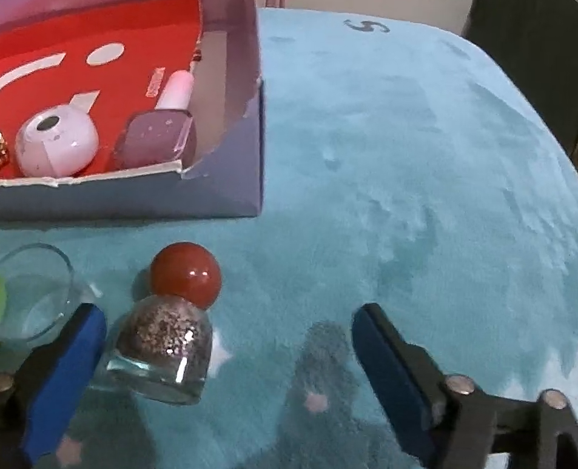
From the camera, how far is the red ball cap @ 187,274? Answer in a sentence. The red ball cap @ 187,274 is at a depth of 117 mm.
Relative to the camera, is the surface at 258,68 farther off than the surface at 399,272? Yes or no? no
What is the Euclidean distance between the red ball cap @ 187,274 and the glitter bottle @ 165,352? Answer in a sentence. From the red ball cap @ 187,274 to the glitter bottle @ 165,352 it is 28 mm.
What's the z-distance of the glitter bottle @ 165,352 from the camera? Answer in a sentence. The camera sees the glitter bottle @ 165,352 at a depth of 98 mm.
